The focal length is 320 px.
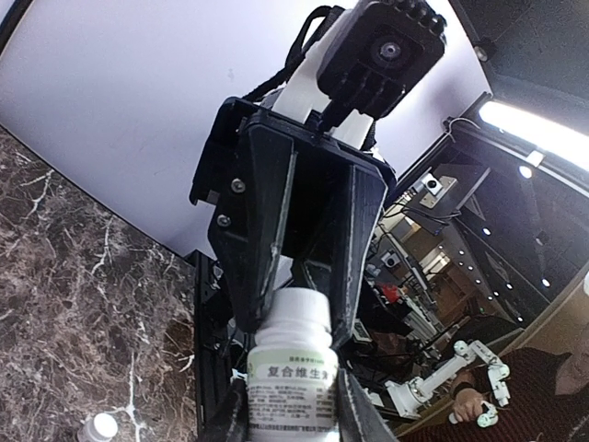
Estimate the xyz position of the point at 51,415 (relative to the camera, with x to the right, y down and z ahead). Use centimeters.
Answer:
(-27.0, 22.2, 24.4)

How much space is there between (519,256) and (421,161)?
4.703 meters

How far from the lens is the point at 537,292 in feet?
12.241

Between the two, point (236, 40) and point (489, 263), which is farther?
point (489, 263)

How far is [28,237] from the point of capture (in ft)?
1.285

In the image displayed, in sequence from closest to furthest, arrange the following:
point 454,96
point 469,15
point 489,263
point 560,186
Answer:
point 560,186 < point 454,96 < point 469,15 < point 489,263

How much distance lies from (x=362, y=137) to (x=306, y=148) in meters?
0.039

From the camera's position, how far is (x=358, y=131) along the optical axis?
0.159m

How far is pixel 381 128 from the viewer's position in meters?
0.748

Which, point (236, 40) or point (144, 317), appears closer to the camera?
point (144, 317)

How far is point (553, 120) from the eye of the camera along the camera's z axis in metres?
0.465

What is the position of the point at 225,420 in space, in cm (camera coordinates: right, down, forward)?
(-1.5, 4.9, 6.7)

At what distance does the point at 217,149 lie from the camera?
159 mm

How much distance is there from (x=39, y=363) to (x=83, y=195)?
0.403m

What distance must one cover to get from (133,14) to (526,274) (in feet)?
18.215

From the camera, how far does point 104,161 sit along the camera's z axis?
64.1 centimetres

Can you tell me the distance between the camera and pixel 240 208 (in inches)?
5.72

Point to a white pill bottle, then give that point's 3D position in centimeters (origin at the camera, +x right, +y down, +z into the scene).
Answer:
(293, 378), at (0.2, 4.3, 8.0)
